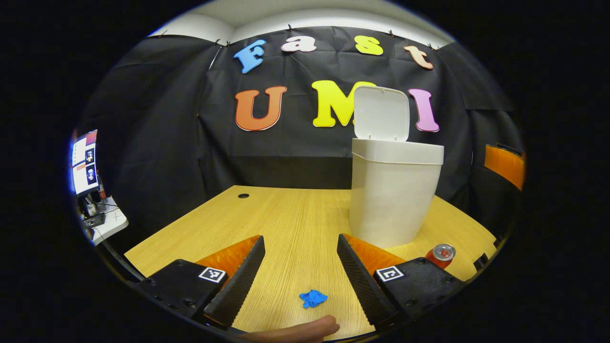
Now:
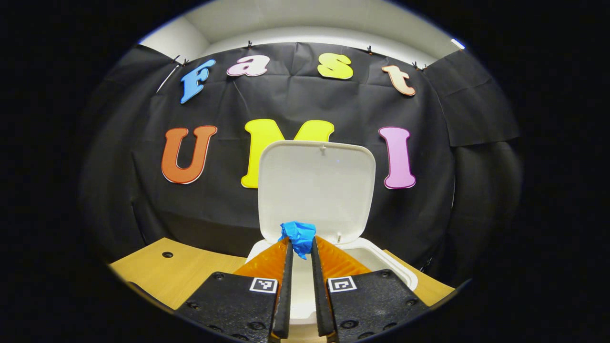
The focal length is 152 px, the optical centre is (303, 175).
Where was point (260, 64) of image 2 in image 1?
[308, 43]
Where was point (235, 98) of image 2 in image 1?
[296, 66]
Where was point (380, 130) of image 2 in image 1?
[409, 90]
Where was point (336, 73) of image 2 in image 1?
[371, 50]
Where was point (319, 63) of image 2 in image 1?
[356, 42]
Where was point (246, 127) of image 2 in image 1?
[312, 86]
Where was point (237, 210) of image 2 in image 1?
[311, 144]
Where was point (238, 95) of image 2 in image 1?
[298, 65]
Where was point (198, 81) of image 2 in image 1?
[255, 56]
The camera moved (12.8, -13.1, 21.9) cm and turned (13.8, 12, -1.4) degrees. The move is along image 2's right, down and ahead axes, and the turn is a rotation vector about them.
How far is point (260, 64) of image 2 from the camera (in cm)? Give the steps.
Same point in image 1: (308, 43)
Lens distortion: too large to triangulate
Depth ≈ 57.1 cm
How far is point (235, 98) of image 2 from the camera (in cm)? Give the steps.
Same point in image 1: (296, 66)
Lens distortion: too large to triangulate
Depth ≈ 54.7 cm
